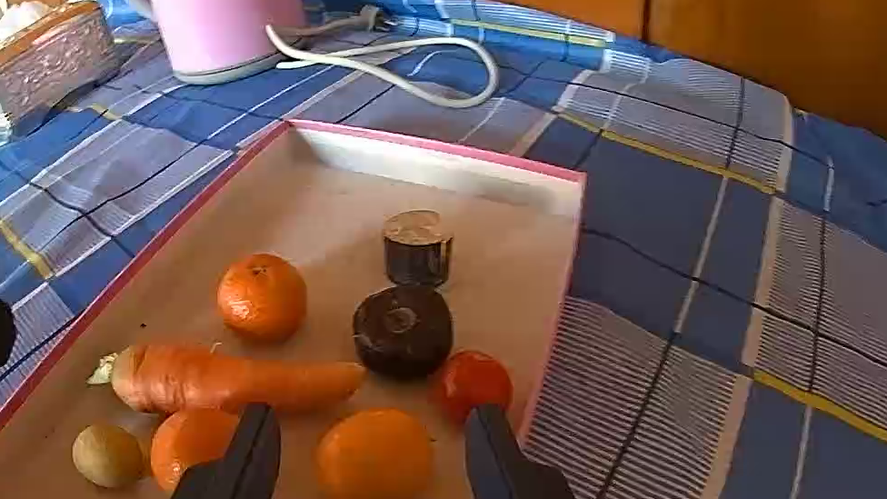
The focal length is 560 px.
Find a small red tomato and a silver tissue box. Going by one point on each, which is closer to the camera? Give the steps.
Small red tomato: pixel (475, 385), depth ≈ 19.9 cm
Silver tissue box: pixel (39, 65), depth ≈ 49.1 cm
Comparison: 19.9 < 49.1
Answer: small red tomato
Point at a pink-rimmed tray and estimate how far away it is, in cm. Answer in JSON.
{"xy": [439, 152], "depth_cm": 31.1}
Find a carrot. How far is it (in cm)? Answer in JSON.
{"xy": [230, 379], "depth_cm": 20.5}
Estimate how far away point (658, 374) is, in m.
0.219
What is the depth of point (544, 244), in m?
0.279
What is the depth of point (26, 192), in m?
0.396
